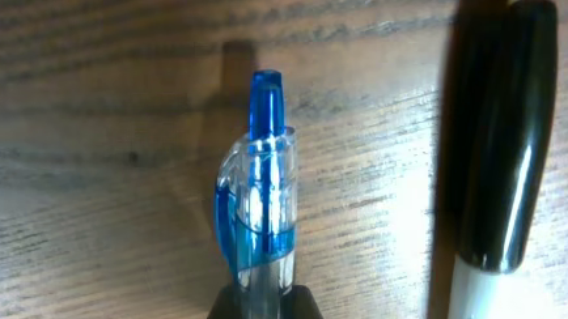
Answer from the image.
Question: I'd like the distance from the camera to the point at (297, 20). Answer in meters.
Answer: 0.074

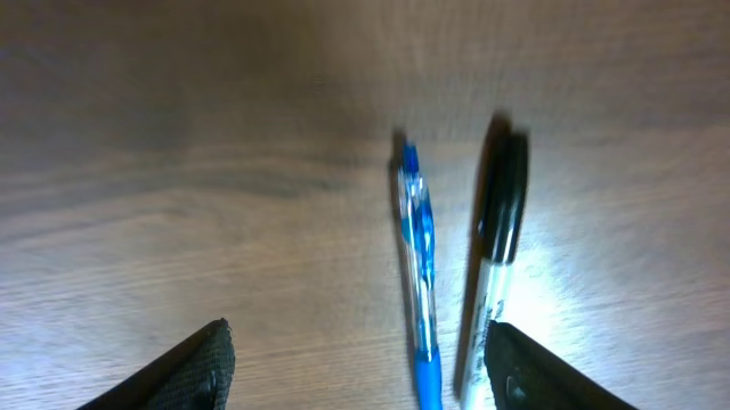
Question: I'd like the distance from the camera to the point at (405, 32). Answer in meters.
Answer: 0.129

